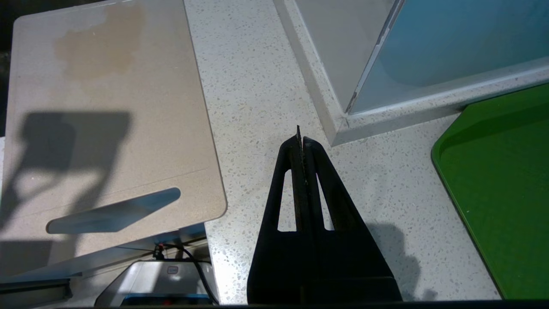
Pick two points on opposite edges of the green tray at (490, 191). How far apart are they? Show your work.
Actual span ~ 20.7 cm
Opposite edges: (490, 99), (490, 272)
Span in the image = 272 - 99 = 173 px
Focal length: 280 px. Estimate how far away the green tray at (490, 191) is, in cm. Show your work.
Distance from the camera = focal length * actual span / span in the image = 280 * 20.7 / 173 = 33.5 cm
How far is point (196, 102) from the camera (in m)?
0.34
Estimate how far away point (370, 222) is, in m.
0.30
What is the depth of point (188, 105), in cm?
33.7
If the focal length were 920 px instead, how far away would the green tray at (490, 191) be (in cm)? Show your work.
Distance from the camera = focal length * actual span / span in the image = 920 * 20.7 / 173 = 110.1 cm
